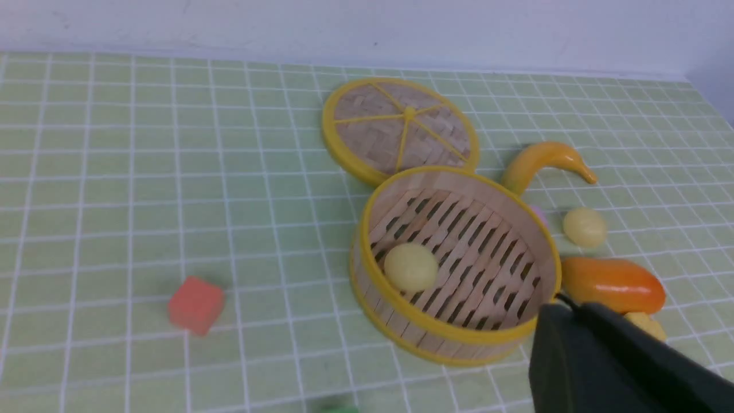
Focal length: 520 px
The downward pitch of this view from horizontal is 48 degrees.
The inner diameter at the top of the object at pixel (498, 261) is 21.5 cm.
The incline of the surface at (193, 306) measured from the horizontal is 2 degrees.
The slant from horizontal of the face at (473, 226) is 1 degree.
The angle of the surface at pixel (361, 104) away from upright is 79 degrees.
